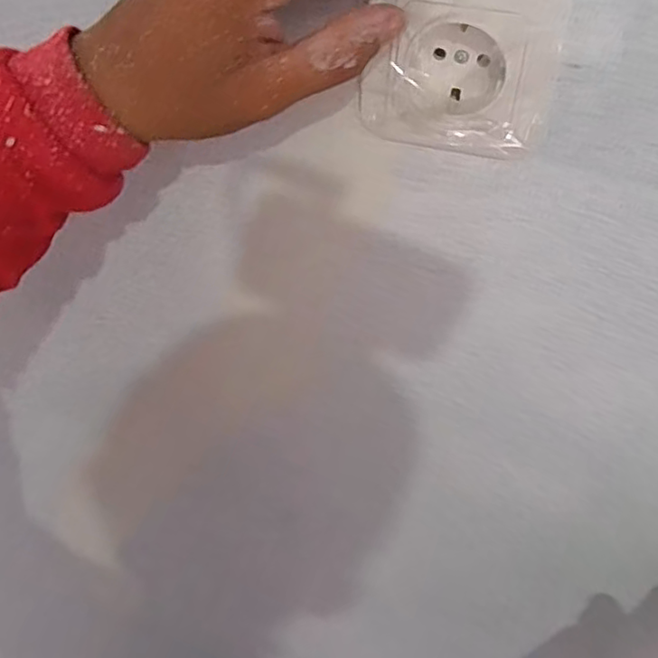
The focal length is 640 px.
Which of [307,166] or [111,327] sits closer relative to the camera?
[307,166]

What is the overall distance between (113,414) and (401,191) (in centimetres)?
29.1

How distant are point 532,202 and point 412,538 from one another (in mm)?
273

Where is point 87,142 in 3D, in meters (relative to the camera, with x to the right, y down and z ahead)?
(-0.086, -0.067, 0.221)

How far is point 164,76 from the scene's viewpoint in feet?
0.678

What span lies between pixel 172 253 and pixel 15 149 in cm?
15.5

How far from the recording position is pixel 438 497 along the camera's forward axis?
0.443m

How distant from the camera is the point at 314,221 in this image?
0.327 metres

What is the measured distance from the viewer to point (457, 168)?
0.276 meters

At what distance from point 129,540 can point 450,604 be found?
0.263 m

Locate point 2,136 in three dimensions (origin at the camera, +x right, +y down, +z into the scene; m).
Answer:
(-0.112, -0.067, 0.213)

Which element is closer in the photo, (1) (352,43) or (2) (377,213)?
(1) (352,43)

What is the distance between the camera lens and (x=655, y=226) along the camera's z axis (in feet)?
0.887

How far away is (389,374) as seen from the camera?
38.2 centimetres

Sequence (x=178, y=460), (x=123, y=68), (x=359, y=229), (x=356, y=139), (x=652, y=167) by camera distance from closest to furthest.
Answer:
(x=123, y=68) < (x=652, y=167) < (x=356, y=139) < (x=359, y=229) < (x=178, y=460)

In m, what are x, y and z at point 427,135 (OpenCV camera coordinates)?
(0.043, -0.085, 0.266)

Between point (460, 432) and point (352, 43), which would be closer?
point (352, 43)

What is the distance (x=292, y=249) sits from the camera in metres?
0.343

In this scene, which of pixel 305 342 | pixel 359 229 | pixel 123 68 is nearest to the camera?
pixel 123 68

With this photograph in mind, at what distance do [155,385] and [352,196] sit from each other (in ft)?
0.705

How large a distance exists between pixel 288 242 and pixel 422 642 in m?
0.355

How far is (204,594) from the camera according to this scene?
2.009 feet

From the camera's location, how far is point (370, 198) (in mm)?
305
